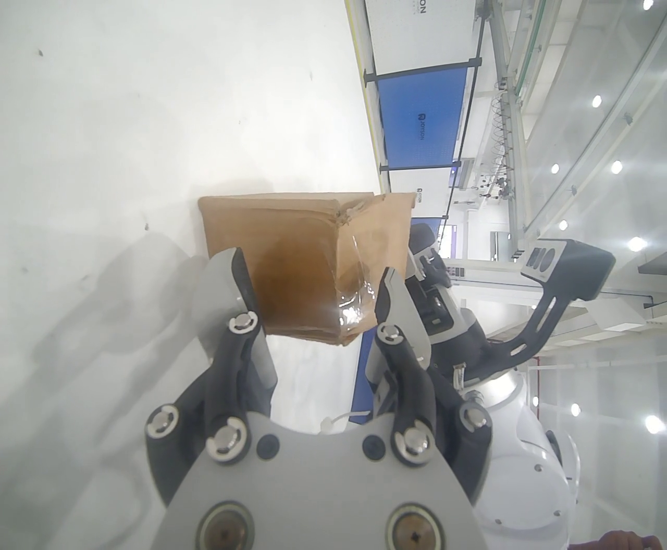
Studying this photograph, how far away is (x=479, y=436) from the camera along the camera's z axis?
0.216 ft

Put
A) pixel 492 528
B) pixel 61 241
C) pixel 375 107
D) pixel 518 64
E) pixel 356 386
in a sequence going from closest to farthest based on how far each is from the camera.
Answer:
pixel 61 241, pixel 492 528, pixel 356 386, pixel 375 107, pixel 518 64

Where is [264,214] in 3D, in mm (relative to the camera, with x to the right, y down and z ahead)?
(-27, -28, 114)

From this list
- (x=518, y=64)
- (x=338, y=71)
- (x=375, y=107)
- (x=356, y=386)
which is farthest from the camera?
(x=518, y=64)

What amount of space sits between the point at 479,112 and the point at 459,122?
2502mm

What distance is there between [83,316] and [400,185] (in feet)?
15.479

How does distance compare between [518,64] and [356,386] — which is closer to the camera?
[356,386]

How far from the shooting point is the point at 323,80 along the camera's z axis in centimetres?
27.3

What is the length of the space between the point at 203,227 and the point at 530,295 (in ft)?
22.300

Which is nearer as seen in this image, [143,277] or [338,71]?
[143,277]

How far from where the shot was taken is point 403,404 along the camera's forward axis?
0.069 meters

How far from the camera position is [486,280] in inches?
218.91

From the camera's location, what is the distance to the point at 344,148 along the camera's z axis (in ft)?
1.193

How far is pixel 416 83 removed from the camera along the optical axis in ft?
8.942

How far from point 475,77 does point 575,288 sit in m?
3.544

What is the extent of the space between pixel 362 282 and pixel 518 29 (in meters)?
6.189

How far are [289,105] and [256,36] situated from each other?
0.178ft

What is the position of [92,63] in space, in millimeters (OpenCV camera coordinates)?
(-84, -76, 80)

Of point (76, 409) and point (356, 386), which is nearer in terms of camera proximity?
point (76, 409)

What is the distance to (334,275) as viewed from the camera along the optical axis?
0.112 m

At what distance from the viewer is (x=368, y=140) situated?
509 millimetres

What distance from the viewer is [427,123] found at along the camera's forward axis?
3.143 metres

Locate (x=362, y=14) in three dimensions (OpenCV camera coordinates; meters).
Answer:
(0.379, -2.569, 2.298)
